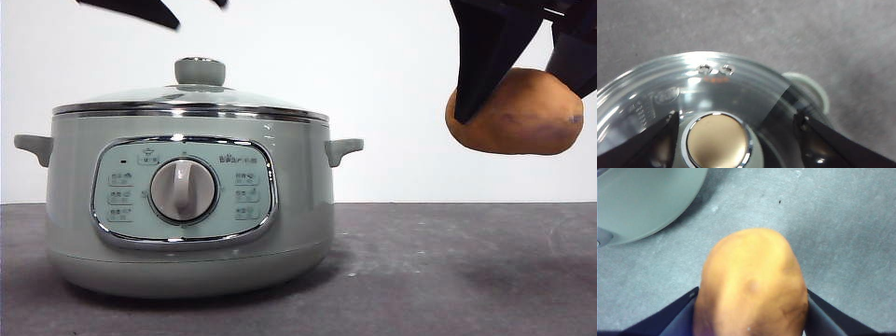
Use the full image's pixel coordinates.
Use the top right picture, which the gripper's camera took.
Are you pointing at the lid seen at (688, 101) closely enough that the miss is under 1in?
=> no
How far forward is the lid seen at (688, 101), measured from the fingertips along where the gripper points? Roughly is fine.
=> 5in
